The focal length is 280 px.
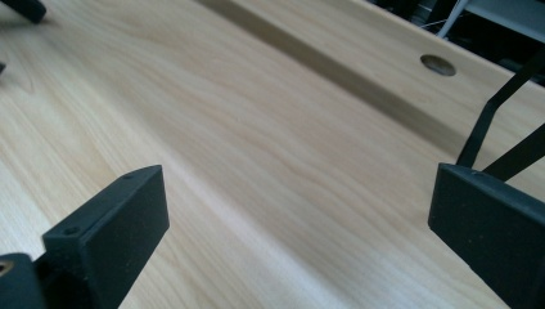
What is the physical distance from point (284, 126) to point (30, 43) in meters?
0.230

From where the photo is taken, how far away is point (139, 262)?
0.246ft

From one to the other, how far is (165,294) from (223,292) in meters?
0.030

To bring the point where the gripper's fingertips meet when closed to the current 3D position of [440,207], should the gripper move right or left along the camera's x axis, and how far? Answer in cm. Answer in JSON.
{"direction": "right", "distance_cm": 4.5}

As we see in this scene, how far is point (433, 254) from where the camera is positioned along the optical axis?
7.33 inches

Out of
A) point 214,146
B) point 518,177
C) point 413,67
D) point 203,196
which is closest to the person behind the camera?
point 203,196

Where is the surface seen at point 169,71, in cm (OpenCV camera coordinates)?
(-9.2, -7.4, 24.9)

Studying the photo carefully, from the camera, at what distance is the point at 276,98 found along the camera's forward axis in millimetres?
254

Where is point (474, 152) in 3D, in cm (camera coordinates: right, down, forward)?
(18.4, -0.1, 25.2)

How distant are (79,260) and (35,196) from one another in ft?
0.480

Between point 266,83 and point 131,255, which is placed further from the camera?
point 266,83

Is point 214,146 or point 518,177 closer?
point 214,146

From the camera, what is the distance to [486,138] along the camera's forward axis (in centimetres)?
27.0

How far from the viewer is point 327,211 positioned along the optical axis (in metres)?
0.192

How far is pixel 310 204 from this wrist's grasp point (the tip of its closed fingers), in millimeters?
87

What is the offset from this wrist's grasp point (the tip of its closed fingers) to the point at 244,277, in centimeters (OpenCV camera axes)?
(-2.4, 6.3, 4.4)

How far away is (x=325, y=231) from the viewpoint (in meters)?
0.183

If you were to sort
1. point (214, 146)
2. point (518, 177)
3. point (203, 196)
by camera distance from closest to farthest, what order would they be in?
point (203, 196) < point (214, 146) < point (518, 177)

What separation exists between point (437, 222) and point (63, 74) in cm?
27.3

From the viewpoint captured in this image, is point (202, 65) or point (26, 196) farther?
point (202, 65)

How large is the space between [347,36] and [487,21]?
1.677 metres

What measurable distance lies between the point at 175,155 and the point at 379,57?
10.46 inches

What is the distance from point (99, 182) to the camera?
0.175 meters

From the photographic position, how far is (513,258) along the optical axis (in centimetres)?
6.6

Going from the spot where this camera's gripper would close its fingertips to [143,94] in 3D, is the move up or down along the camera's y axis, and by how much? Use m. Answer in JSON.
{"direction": "up", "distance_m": 0.055}

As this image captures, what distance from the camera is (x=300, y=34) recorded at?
1.090ft

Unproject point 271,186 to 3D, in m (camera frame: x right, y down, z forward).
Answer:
(0.000, 0.022, 0.196)
